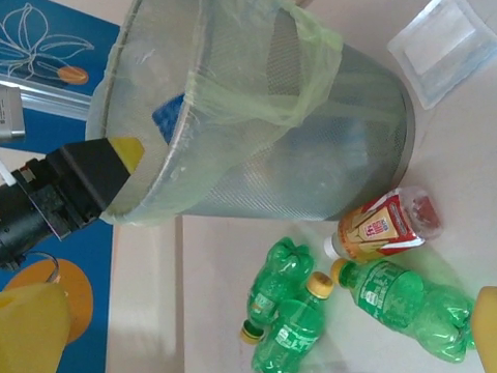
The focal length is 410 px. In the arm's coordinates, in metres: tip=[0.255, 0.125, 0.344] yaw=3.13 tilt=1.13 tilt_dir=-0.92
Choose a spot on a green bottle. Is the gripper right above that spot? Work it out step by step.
Green bottle: at (286, 268)
Going straight down, the gripper lands: right of the picture
Offset right in the picture ≈ -0.336 m
Offset up in the picture ≈ 0.036 m
Picture right, in the arm's axes = (cos(yaw), sin(yaw)) = (cos(3.13), sin(3.13)) = (-1.000, 0.012)
Picture up, in the arm's axes = (-sin(yaw), cos(yaw)) = (-0.012, -1.000)
Move = offset right * picture right + offset up * picture up = -0.336 * (-1.000, 0.012) + 0.036 * (-0.012, -1.000) = (0.336, -0.040) m
Goal = tip + move = (0.255, 0.125) + (0.336, -0.040) = (0.591, 0.085) m
Length of the move = sqrt(0.336^2 + (-0.040)^2) = 0.338 m
Lined up (within 0.02 m)? 0.338 >= 0.02, so no
